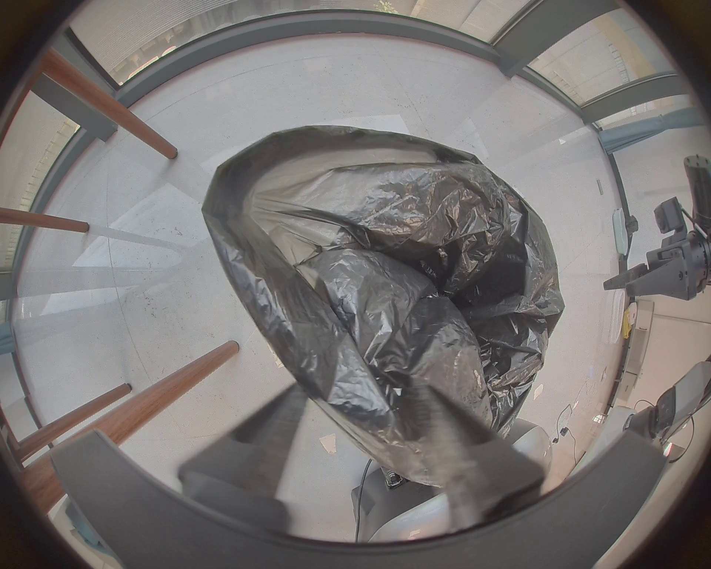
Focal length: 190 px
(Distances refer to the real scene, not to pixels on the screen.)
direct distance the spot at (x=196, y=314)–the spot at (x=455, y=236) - 42 cm
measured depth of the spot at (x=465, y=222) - 11 cm
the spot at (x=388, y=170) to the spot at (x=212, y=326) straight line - 38 cm
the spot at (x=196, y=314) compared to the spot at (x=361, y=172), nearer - the spot at (x=361, y=172)
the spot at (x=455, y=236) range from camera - 11 cm
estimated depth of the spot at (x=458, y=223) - 11 cm
